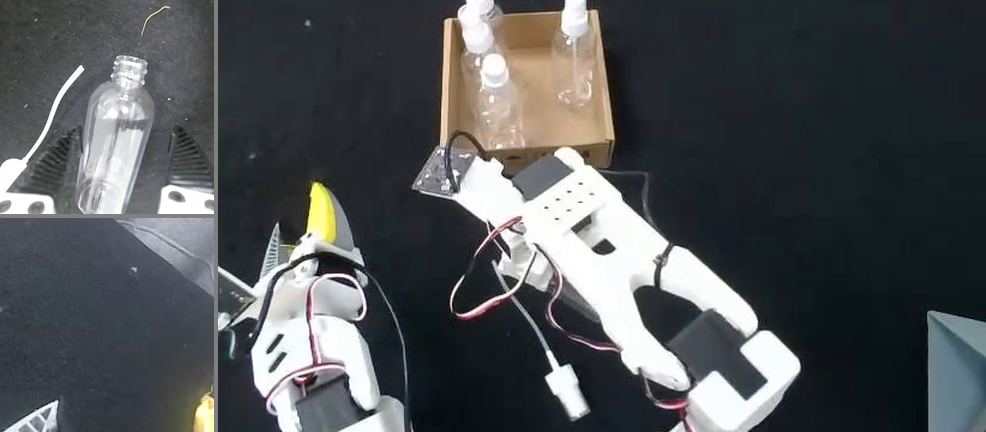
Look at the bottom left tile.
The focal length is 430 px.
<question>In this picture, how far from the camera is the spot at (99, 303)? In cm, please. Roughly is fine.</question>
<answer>roughly 34 cm</answer>
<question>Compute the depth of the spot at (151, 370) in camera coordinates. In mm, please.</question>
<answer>roughly 316 mm</answer>
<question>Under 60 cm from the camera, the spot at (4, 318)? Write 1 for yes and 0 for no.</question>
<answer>1</answer>
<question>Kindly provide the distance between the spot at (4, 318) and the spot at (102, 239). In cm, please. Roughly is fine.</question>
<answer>roughly 16 cm</answer>
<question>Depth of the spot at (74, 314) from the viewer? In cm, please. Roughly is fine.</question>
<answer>roughly 32 cm</answer>
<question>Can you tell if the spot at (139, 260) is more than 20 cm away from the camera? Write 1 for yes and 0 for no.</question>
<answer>1</answer>
